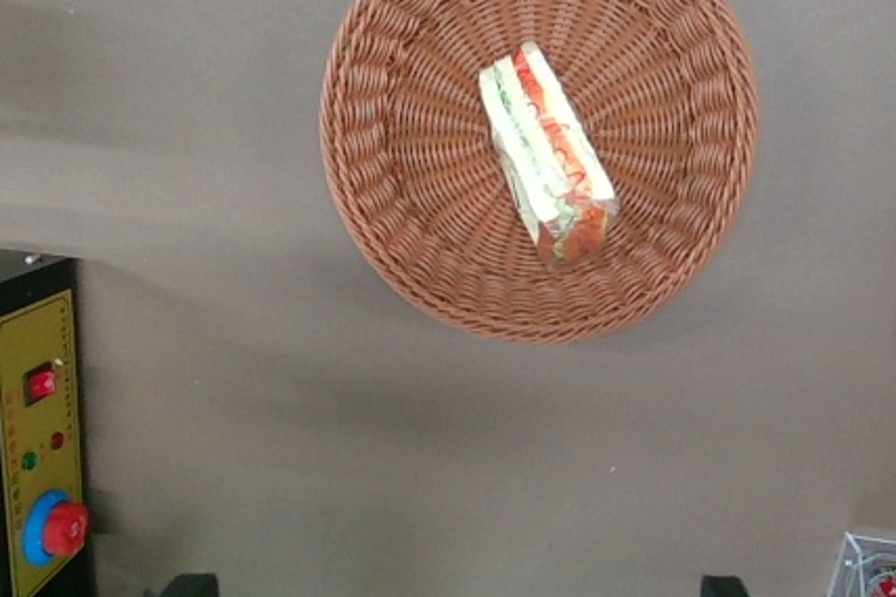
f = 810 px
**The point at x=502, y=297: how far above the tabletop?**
It's 3.0 cm up.

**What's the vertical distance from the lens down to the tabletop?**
The camera is at 61.1 cm.

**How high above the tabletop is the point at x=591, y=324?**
Its height is 5.3 cm.

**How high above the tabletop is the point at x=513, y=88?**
It's 5.2 cm up.

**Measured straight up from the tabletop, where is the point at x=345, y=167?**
It's 5.2 cm up.

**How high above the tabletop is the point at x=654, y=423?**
Its height is 0.0 cm.

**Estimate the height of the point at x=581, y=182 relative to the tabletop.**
It's 12.4 cm up.

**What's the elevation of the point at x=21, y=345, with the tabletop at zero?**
It's 7.9 cm up.

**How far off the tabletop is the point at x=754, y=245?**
It's 0.0 cm up.

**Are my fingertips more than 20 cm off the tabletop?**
yes

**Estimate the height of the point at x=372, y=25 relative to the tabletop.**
Its height is 4.1 cm.

